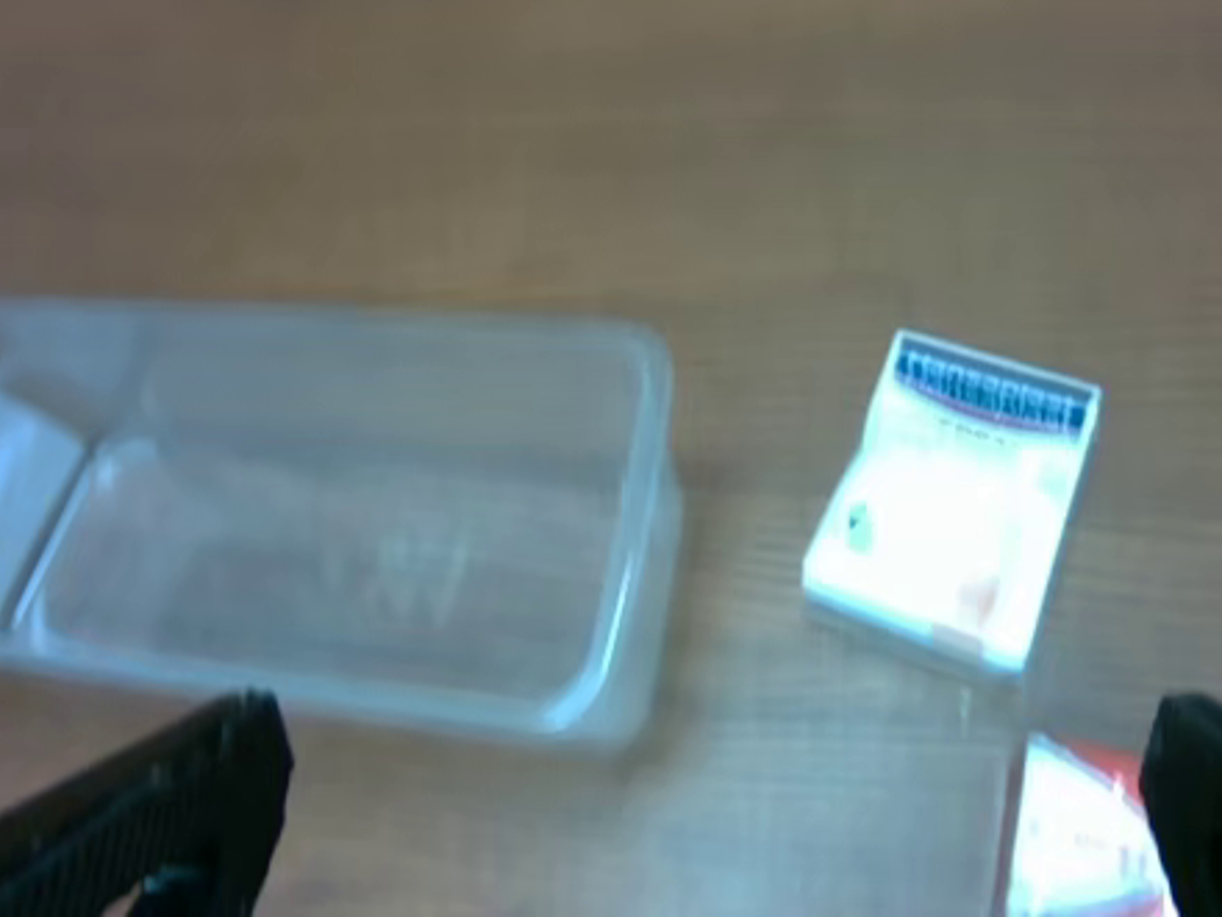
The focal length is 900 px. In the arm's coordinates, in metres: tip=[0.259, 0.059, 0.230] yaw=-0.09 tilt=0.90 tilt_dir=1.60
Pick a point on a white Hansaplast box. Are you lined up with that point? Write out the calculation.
White Hansaplast box: at (928, 559)
Going straight down, the gripper lands at: (805, 829)
Error right in the image ≈ 0.048 m
Error up in the image ≈ 0.084 m
Image right, in the arm's axes = (cos(yaw), sin(yaw)) = (cos(-0.09), sin(-0.09)) = (0.996, -0.090)
Image up, in the arm's axes = (-sin(yaw), cos(yaw)) = (0.090, 0.996)
Move = error right · image right + error up · image up = 0.048 · (0.996, -0.090) + 0.084 · (0.090, 0.996) = (0.055, 0.079) m
Goal = tip + move = (0.259, 0.059) + (0.055, 0.079) = (0.314, 0.138) m
Length of the move = √(0.055² + 0.079²) = 0.096 m
Lined up (within 0.02 m)? 0.096 ≥ 0.02, so no
